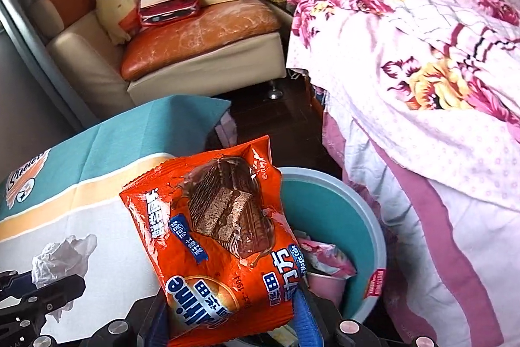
- Horizontally in the camera view, the space between the white tissue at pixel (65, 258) and the crinkly orange foil snack wrapper lies on which side of the white tissue, left or right?
= right
- If a pan meant to centre the white tissue went the right way but far too far, which edge of the view would the white tissue drift toward, right or left?
= right
